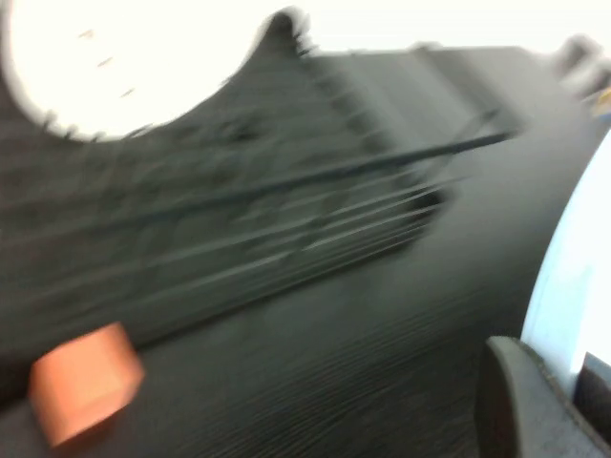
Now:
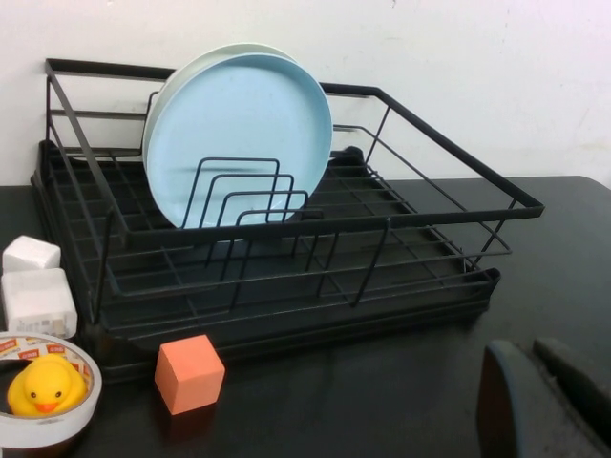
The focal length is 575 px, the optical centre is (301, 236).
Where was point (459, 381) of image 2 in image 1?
[400, 331]
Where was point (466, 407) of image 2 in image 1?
[408, 365]
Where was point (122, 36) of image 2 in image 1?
out of view
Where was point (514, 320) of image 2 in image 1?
[449, 244]
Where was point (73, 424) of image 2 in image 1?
out of view
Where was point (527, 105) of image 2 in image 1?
out of view
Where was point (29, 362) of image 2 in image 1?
out of view
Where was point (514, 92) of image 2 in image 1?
out of view
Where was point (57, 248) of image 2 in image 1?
out of view
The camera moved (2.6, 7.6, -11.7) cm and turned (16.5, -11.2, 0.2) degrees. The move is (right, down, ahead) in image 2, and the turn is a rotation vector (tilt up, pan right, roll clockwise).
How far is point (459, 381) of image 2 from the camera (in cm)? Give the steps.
Match in image 1: (400, 331)
Lens distortion: small
With the camera's turn undone = (400, 331) rotated by (-16.5, 11.2, -0.2) degrees = (540, 527)
Parallax in y = 527 - 381 = 146 px
Pixels from centre = 527 - 236 = 291 px
Depth = (focal length · move down - pixels from centre · move ahead) / parallax = (575 · 7.6 - 291 · (-11.7)) / 146 = (4370 - (-3404.7)) / 146 = 7774.7 / 146 = 53.3 cm
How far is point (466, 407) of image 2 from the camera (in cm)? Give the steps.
Match in image 1: (408, 365)
Lens distortion: small
With the camera's turn undone = (408, 365) rotated by (-16.5, 11.2, -0.2) degrees = (553, 572)
Parallax in y = 572 - 407 = 165 px
Pixels from centre = 572 - 236 = 336 px
Depth = (focal length · move down - pixels from centre · move ahead) / parallax = (575 · 7.6 - 336 · (-11.7)) / 165 = (4370 - (-3931.2)) / 165 = 8301.2 / 165 = 50.3 cm
